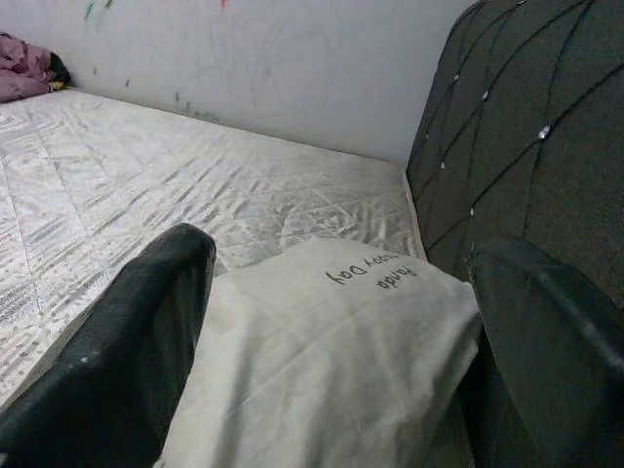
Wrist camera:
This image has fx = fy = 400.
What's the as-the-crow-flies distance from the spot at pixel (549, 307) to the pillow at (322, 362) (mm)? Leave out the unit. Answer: 311
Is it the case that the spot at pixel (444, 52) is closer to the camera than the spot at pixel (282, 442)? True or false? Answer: False
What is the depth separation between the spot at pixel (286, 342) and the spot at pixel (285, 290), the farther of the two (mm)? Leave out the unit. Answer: 73
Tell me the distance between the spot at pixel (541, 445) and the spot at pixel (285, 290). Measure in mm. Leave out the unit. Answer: 378
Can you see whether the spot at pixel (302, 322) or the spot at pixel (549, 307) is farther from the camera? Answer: spot at pixel (302, 322)
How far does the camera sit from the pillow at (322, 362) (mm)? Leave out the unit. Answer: 363
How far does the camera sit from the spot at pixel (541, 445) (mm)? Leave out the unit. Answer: 75
